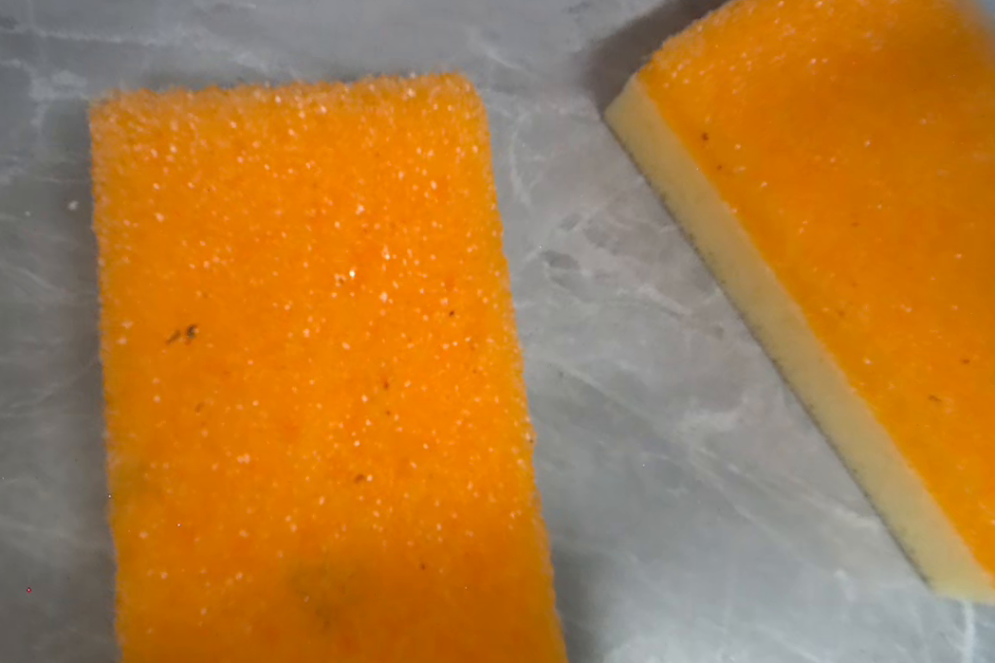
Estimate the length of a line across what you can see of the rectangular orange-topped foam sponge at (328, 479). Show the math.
Real size: about 6.6 cm
Endpoints: (111, 497), (532, 464)
Apparent size = sqrt((532 - 111)^2 + (497 - 464)^2) = 422 px
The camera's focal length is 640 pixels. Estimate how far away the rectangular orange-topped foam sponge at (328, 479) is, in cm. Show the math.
Depth = focal length * real size / apparent size = 640 * 6.6 / 422 = 10.0 cm
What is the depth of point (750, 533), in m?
0.128
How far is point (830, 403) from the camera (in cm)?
12.6
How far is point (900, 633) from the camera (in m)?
0.128
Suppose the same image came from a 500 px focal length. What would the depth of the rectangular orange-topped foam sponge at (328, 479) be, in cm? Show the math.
Depth = focal length * real size / apparent size = 500 * 6.6 / 422 = 7.8 cm
